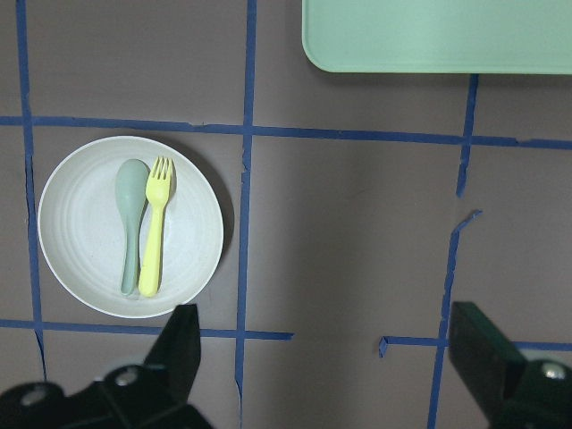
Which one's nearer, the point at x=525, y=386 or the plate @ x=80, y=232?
point at x=525, y=386

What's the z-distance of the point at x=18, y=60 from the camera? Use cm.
43.8

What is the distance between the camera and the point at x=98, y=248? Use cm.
47.4

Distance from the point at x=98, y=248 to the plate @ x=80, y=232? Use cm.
2.6

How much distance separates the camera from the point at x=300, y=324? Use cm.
49.0

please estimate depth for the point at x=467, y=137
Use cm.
45.3

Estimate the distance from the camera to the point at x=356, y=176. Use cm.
46.0

